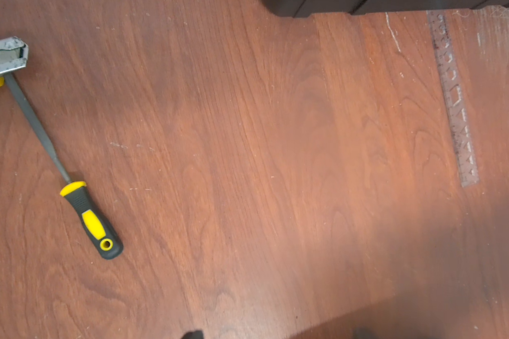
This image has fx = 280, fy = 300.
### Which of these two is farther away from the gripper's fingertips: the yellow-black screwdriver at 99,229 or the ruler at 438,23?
ruler

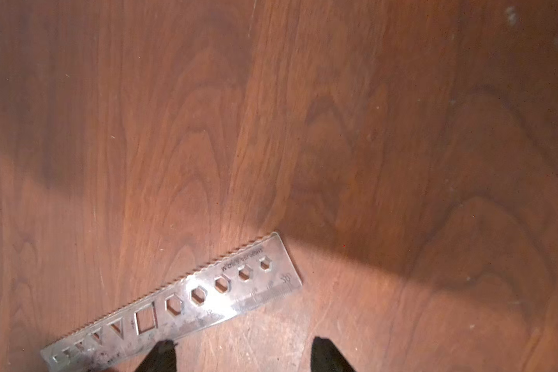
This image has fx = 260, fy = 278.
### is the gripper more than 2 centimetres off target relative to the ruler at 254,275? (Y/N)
N

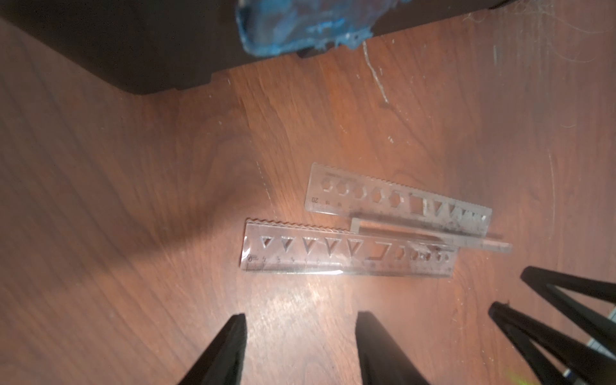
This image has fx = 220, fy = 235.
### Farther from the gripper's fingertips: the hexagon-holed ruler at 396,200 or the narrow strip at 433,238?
narrow strip

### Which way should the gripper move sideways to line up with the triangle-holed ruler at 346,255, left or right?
right

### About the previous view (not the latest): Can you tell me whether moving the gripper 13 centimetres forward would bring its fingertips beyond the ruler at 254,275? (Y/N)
Y

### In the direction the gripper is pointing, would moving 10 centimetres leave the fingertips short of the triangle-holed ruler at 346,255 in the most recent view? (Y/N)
N

